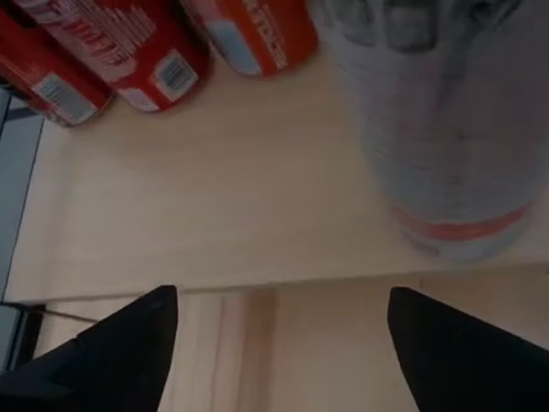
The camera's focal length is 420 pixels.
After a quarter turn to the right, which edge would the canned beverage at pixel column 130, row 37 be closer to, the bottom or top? top
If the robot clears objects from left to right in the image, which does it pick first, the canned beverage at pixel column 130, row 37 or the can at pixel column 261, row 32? the canned beverage
